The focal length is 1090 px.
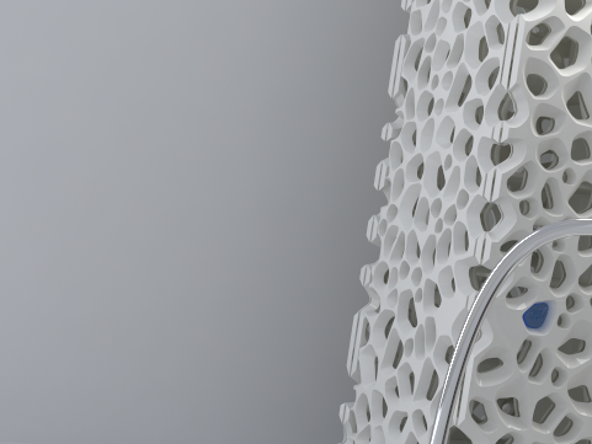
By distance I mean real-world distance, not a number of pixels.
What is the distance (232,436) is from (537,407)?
197cm

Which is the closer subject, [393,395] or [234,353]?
[393,395]

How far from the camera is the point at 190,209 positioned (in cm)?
657

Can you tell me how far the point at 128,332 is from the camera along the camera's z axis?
255 inches

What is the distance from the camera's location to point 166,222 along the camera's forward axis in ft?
21.4

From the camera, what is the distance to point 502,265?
12.0 feet

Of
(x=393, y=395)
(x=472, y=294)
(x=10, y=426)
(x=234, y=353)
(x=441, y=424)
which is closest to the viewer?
(x=441, y=424)

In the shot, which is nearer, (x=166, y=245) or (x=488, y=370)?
(x=488, y=370)

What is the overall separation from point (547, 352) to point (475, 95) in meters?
1.23

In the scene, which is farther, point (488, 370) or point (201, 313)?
point (201, 313)

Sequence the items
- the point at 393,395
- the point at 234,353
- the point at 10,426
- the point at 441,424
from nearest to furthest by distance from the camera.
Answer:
the point at 441,424 < the point at 393,395 < the point at 10,426 < the point at 234,353

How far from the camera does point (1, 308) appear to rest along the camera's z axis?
20.4 ft

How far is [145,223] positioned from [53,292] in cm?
64

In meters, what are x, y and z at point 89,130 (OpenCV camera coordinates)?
(-1.15, -0.51, 6.32)

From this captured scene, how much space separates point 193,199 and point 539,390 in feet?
8.43

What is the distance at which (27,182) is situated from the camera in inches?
245

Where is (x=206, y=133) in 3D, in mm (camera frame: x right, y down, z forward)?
(-523, -523, 6571)

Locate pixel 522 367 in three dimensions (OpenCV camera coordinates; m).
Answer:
(1.02, 0.66, 4.86)

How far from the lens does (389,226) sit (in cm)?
564

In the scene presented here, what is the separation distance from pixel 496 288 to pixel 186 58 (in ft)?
10.9

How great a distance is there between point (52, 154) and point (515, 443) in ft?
9.97

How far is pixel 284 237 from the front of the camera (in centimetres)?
680

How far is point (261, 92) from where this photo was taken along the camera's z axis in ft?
21.9
